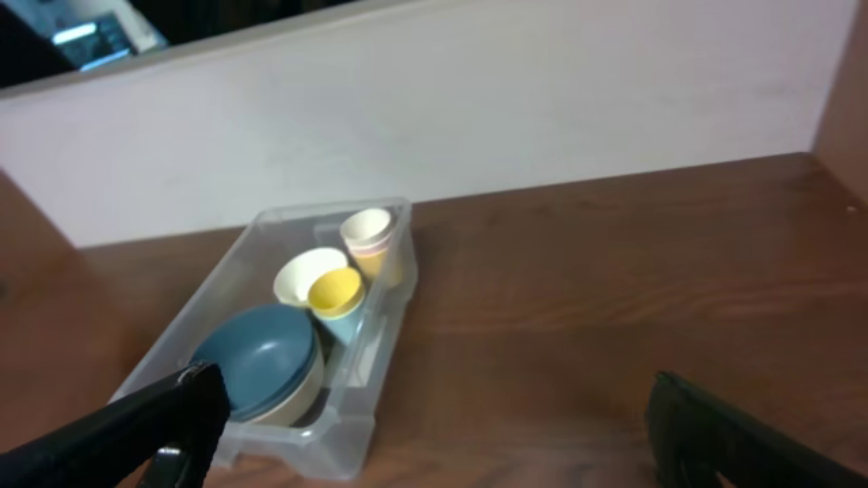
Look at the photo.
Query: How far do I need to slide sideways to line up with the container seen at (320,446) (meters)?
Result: left: 0.105 meters
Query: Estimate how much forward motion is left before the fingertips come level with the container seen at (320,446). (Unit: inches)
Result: 8.8 inches
